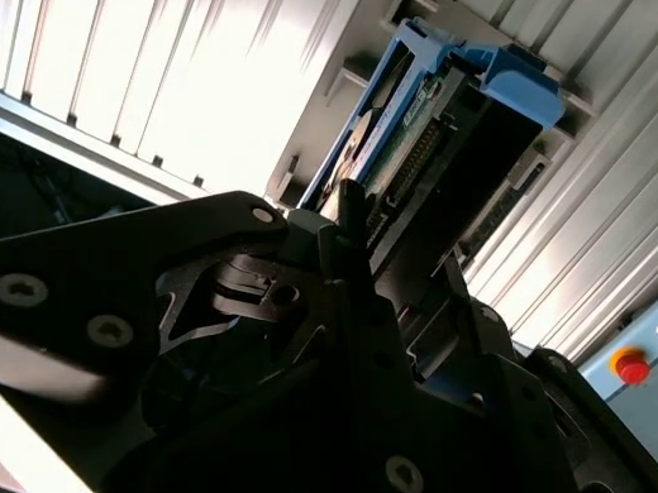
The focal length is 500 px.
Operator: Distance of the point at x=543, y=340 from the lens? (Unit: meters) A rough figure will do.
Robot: 0.53
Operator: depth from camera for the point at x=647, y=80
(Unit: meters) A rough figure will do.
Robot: 0.41
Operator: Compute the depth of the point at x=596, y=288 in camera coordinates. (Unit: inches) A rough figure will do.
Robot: 20
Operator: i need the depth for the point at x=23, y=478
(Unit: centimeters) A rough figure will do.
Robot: 7
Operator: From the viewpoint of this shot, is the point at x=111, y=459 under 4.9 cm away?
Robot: Nope
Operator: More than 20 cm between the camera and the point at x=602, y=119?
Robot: Yep
